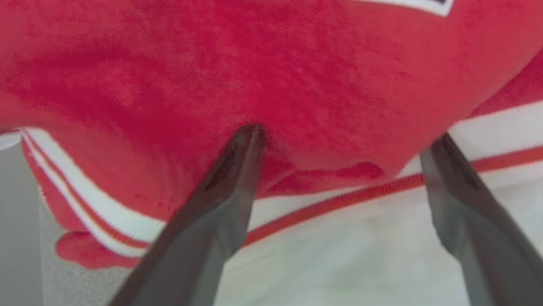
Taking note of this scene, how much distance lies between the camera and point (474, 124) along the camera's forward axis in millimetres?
93

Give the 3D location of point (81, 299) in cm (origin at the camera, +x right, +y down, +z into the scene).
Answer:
(-8.2, 6.4, 19.1)

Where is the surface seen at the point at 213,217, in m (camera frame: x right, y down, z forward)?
(-0.011, 0.012, 0.078)

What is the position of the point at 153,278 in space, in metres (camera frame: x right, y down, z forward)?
(-0.019, 0.020, 0.069)

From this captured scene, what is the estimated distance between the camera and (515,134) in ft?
0.296

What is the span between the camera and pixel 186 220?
0.253 ft

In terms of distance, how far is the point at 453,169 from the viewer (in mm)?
83

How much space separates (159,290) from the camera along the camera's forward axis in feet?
0.223

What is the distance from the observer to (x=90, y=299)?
187 millimetres

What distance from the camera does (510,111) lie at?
8.9 cm

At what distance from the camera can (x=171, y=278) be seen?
70mm

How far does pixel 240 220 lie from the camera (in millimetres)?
86
